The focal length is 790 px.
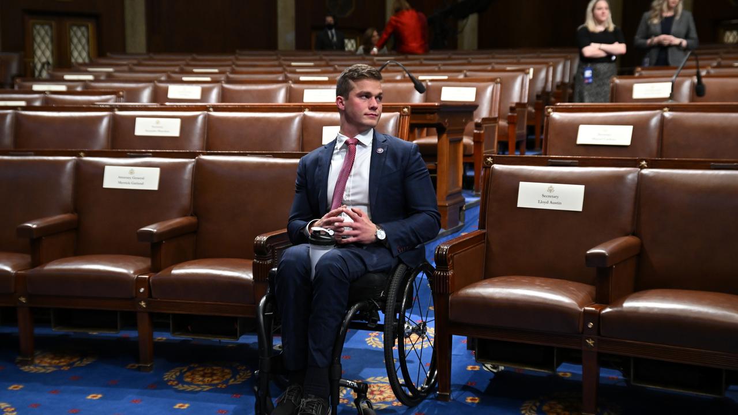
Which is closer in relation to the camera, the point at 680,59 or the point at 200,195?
the point at 200,195

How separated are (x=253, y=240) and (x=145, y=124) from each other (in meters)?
1.25

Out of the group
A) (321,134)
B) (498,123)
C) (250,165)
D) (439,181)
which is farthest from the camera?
(498,123)

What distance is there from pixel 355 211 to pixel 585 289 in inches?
30.6

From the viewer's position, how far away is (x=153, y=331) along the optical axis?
292 centimetres

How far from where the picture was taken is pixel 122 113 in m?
4.01

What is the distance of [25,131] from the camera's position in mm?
3982

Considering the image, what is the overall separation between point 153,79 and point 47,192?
3.05 m

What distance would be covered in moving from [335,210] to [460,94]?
10.5 feet

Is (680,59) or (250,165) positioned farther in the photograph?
(680,59)

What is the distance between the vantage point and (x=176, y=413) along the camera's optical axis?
8.10 ft

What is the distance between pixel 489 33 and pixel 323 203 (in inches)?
522

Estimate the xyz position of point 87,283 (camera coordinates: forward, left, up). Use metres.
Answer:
(2.84, 1.02, -0.28)

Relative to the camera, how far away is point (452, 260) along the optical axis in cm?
250

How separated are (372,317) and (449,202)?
2.20 m

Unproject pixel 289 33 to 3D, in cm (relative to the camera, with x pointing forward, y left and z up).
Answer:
(1370, 139, 304)

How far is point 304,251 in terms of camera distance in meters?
2.38

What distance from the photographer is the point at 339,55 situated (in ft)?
32.2

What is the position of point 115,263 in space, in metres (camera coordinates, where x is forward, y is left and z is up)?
(2.92, 0.95, -0.21)

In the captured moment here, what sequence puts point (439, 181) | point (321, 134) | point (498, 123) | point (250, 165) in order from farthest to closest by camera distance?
point (498, 123) → point (439, 181) → point (321, 134) → point (250, 165)

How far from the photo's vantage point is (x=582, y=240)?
266 cm

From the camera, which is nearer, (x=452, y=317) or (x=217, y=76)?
(x=452, y=317)

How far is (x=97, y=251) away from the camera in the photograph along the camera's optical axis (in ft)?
10.7
